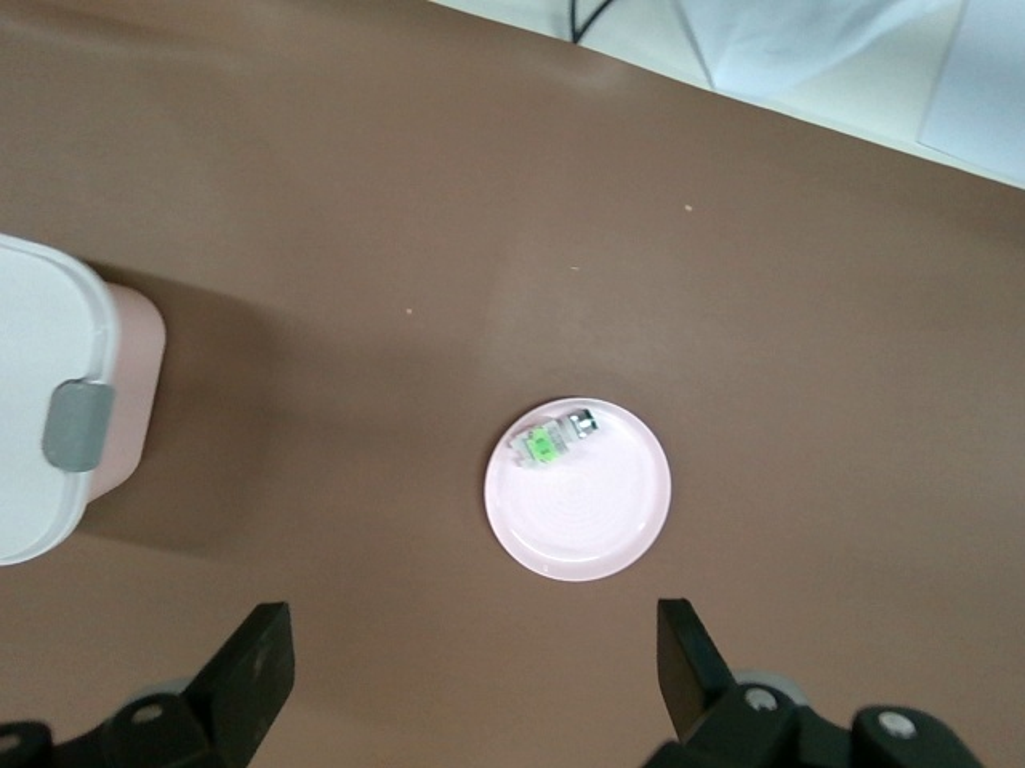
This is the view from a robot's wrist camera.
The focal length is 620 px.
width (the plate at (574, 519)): 0.185 metres.
